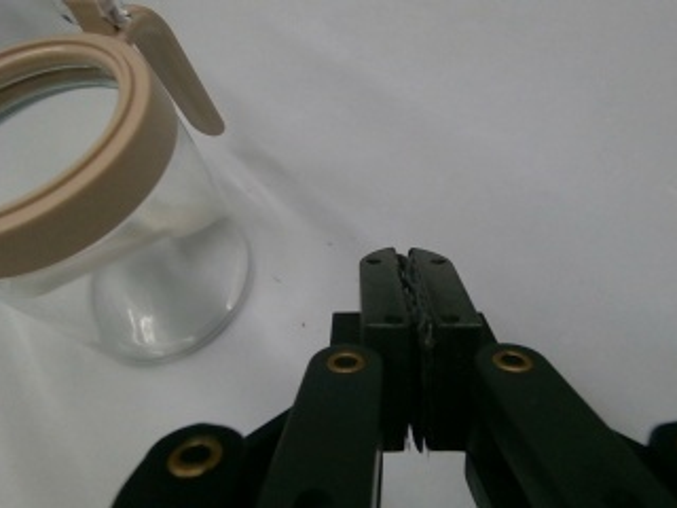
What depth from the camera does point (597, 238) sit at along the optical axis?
184 millimetres

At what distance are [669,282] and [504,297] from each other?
0.207 ft

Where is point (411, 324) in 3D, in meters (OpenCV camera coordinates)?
(0.013, 0.012, 0.078)

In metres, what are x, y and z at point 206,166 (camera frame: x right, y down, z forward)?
(-0.067, -0.045, 0.237)

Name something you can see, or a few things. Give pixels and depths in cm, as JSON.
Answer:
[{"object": "jar", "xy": [75, 200], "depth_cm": 11.8}]

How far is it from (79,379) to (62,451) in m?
0.027

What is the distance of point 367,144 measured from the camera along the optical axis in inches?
9.02

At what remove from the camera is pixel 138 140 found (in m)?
0.125

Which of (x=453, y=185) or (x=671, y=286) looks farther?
(x=453, y=185)

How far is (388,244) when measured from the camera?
19.8 centimetres

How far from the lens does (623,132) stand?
0.209 meters

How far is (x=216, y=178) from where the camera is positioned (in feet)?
0.766

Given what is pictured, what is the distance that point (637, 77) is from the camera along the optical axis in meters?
0.225

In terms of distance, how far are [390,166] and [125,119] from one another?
0.410ft

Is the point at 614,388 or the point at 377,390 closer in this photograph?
the point at 377,390

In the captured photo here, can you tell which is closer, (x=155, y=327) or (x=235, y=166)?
(x=155, y=327)

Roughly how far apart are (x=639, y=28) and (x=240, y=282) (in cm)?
25.1

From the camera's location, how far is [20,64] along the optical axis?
0.150 m
